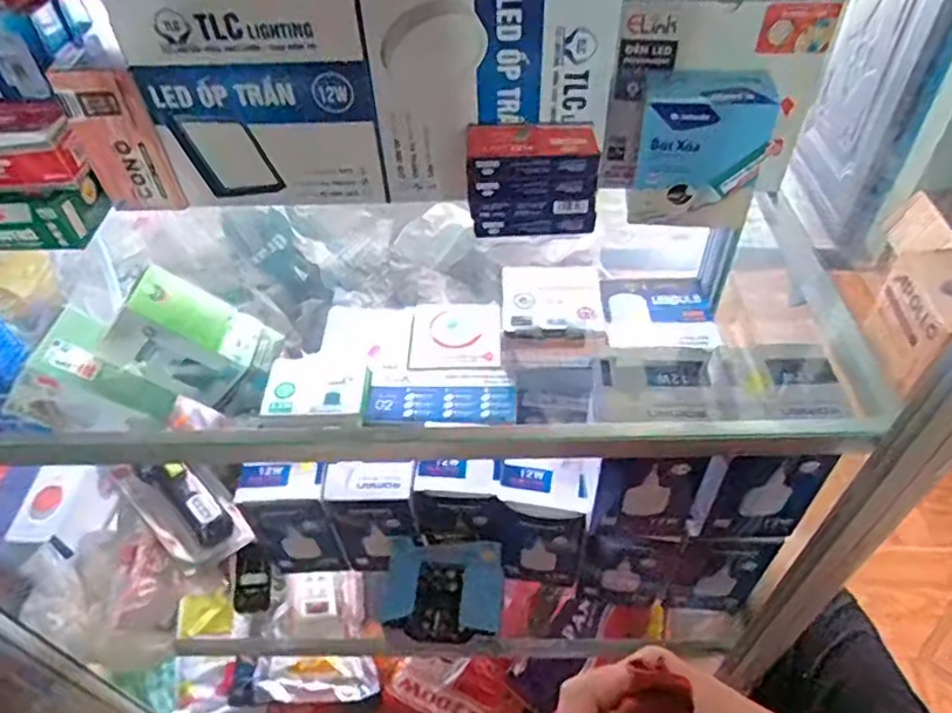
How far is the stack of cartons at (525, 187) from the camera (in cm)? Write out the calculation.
Opposite edges: (466, 178), (597, 178)
Real size ≈ 10.7 cm
Size in pixels = 597 − 466 = 131 px
Focal length ≈ 650 px
Distance = focal length × real size ÷ size in pixels = 650 × 10.7 ÷ 131 = 53.1 cm
